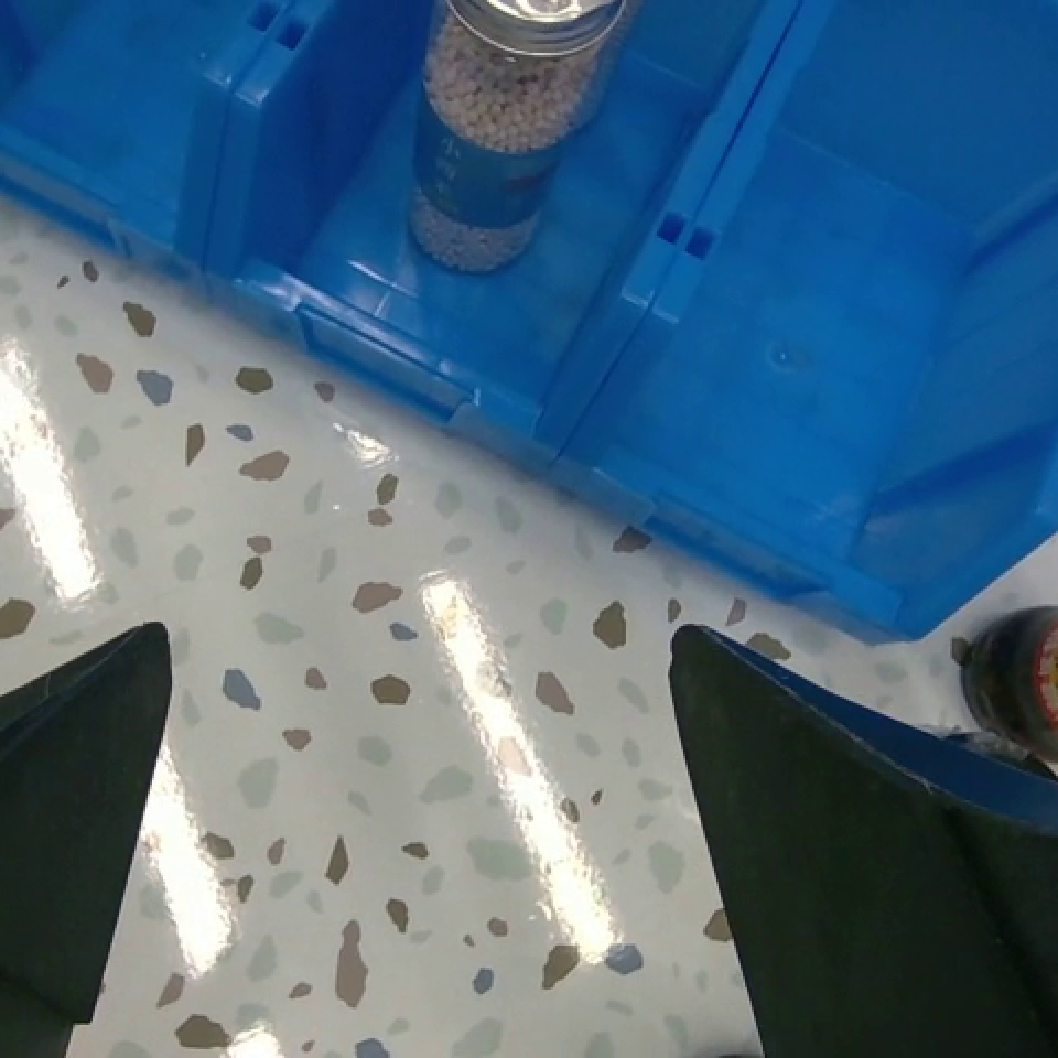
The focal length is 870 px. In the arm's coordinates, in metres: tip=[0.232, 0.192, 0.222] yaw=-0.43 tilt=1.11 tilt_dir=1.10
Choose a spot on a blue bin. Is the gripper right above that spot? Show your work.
Blue bin: pixel (799, 329)
Going straight down, the gripper lands at: (376, 706)
Error right in the image ≈ 0.193 m
Error up in the image ≈ 0.173 m
Image right, in the arm's axes = (cos(yaw), sin(yaw)) = (cos(-0.43), sin(-0.43)) = (0.909, -0.417)
Image up, in the arm's axes = (-sin(yaw), cos(yaw)) = (0.417, 0.909)
Move = error right · image right + error up · image up = 0.193 · (0.909, -0.417) + 0.173 · (0.417, 0.909) = (0.248, 0.077) m
Goal = tip + move = (0.232, 0.192) + (0.248, 0.077) = (0.480, 0.269) m
Length of the move = √(0.248² + 0.077²) = 0.260 m
Lined up (within 0.02 m)? 0.260 ≥ 0.02, so no
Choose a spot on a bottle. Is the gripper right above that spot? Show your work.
Bottle: pixel (1039, 673)
Going straight down, the gripper lands at: (376, 706)
Error right in the image ≈ 0.255 m
Error up in the image ≈ 0.012 m
Image right, in the arm's axes = (cos(yaw), sin(yaw)) = (cos(-0.43), sin(-0.43)) = (0.909, -0.417)
Image up, in the arm's axes = (-sin(yaw), cos(yaw)) = (0.417, 0.909)
Move = error right · image right + error up · image up = 0.255 · (0.909, -0.417) + 0.012 · (0.417, 0.909) = (0.237, -0.095) m
Goal = tip + move = (0.232, 0.192) + (0.237, -0.095) = (0.469, 0.097) m
Length of the move = √(0.237² + (-0.095)²) = 0.255 m
Lined up (within 0.02 m)? 0.255 ≥ 0.02, so no
